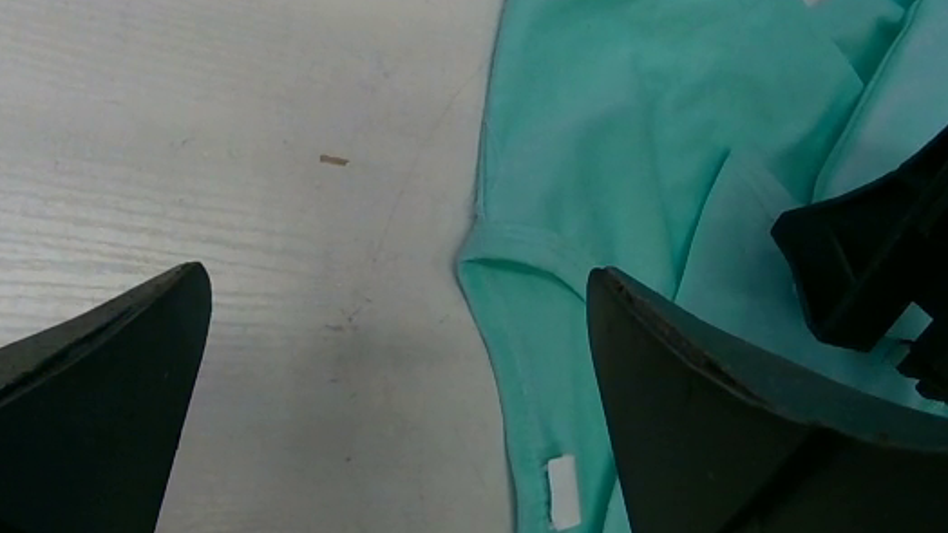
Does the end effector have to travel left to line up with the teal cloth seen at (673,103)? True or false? False
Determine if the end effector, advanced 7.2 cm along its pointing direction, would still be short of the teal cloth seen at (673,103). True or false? True
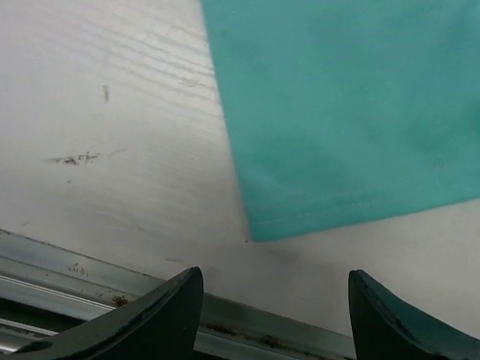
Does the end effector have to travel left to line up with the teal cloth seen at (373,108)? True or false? False
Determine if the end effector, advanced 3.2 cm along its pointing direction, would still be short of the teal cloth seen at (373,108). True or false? True
